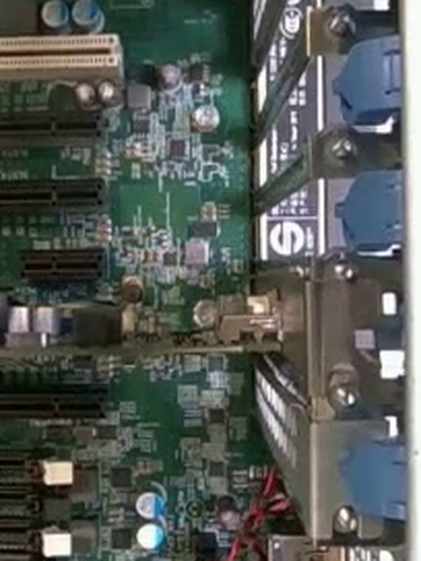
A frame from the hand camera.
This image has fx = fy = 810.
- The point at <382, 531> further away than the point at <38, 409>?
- no
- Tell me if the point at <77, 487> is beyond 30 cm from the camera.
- no
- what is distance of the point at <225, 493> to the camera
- ~25 cm
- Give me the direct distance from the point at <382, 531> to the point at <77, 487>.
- ~13 cm
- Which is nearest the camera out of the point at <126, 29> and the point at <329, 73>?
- the point at <329, 73>
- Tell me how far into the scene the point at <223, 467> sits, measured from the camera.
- ~24 cm
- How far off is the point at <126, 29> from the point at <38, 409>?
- ~12 cm
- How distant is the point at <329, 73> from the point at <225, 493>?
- ~15 cm
